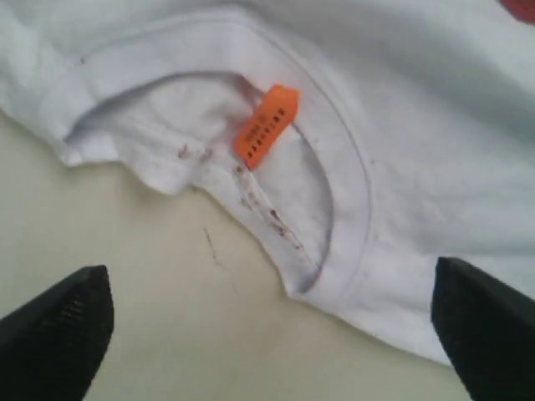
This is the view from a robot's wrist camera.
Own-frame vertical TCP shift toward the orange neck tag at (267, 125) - Up
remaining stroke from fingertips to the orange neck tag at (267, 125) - 81 millimetres
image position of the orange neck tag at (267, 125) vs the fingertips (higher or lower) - Higher
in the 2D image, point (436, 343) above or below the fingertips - Below
